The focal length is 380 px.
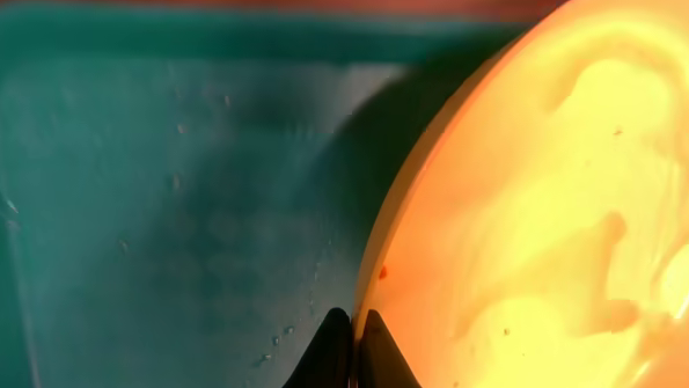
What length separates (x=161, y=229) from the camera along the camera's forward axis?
0.157 metres

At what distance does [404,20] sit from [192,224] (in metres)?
0.119

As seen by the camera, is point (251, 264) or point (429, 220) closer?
point (429, 220)

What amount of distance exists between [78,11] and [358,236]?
5.36 inches

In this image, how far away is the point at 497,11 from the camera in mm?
147

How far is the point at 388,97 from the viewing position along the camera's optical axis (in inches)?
5.96

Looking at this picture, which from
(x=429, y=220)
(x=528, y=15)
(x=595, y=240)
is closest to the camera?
(x=429, y=220)

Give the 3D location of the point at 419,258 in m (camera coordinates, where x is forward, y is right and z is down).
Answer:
(0.105, 0.021, 0.018)

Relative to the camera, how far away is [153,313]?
0.541ft

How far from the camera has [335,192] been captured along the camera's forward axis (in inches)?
6.25

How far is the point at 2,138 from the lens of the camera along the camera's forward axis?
146 millimetres

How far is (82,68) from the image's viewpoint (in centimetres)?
14.2

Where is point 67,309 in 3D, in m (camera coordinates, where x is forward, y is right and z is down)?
(0.163, -0.119, 0.050)

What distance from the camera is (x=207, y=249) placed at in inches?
6.31

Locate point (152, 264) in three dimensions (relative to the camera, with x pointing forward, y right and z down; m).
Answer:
(0.160, -0.081, 0.030)

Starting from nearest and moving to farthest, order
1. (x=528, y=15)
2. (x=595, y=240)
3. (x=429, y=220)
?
(x=429, y=220) < (x=595, y=240) < (x=528, y=15)

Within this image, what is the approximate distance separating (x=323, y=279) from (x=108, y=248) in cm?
9.1

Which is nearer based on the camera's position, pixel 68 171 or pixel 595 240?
pixel 595 240

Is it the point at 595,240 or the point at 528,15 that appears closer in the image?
the point at 595,240

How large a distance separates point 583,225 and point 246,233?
127 mm

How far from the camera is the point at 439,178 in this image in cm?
9.9

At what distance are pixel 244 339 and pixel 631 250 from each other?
0.162m

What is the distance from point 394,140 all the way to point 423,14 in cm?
5.0
